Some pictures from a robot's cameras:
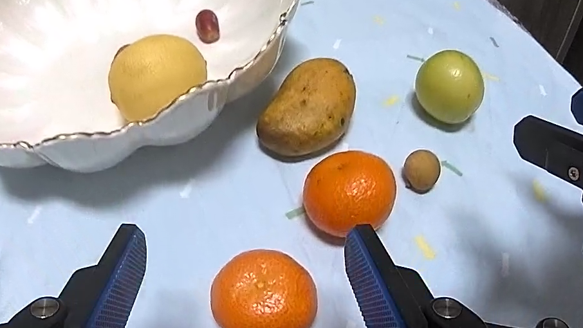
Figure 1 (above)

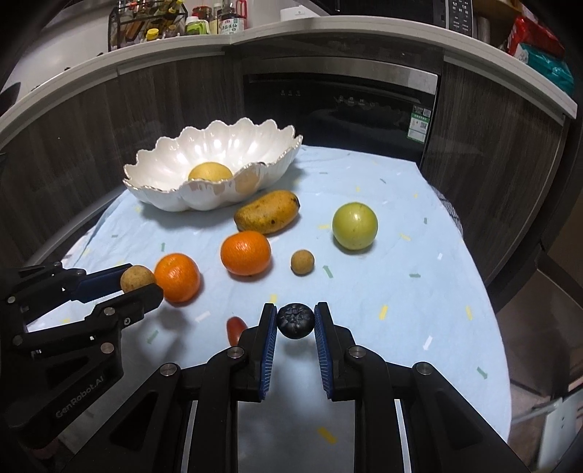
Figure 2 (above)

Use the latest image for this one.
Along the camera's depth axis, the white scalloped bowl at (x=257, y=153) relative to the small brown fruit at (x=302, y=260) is farther.
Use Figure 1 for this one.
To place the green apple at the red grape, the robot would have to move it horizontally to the left in the image.
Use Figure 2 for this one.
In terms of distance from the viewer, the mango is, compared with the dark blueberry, farther.
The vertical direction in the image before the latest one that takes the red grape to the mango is down.
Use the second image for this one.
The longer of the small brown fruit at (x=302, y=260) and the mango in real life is the mango.
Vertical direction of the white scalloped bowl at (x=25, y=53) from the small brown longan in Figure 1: up
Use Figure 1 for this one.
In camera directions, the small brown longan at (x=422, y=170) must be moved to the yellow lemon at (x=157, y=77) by 14.8 centimetres left, 5.2 centimetres up and 0.8 centimetres forward.
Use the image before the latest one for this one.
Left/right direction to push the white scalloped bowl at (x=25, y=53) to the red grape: right.
